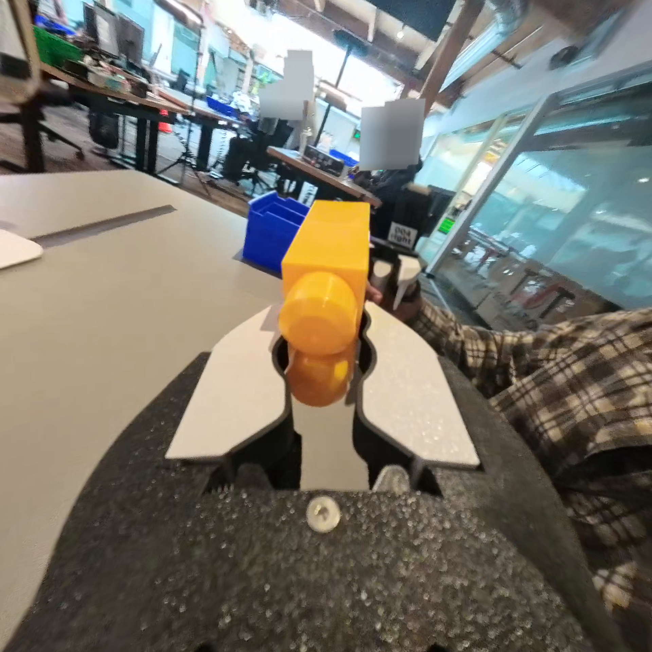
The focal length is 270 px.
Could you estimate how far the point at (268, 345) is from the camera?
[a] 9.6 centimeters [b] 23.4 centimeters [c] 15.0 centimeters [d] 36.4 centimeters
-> [a] 9.6 centimeters
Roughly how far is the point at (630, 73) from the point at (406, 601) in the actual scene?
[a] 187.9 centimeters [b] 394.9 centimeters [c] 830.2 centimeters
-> [b] 394.9 centimeters
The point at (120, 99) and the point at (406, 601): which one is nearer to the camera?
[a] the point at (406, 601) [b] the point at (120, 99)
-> [a] the point at (406, 601)
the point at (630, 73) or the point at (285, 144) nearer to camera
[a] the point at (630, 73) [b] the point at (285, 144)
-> [a] the point at (630, 73)
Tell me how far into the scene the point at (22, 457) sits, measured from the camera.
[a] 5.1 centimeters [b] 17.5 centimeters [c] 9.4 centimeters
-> [b] 17.5 centimeters
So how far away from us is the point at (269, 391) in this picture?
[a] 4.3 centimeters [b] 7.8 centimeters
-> [b] 7.8 centimeters
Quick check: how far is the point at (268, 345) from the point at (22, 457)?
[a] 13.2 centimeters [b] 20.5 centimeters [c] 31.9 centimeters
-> [b] 20.5 centimeters
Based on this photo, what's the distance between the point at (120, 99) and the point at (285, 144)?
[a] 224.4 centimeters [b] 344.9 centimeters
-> [a] 224.4 centimeters
